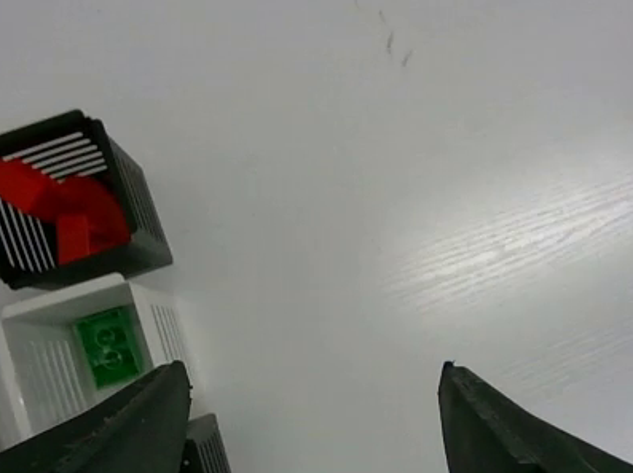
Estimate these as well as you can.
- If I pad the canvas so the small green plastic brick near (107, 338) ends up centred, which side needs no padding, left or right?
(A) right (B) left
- A
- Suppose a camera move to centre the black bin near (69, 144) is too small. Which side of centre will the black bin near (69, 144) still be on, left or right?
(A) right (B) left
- B
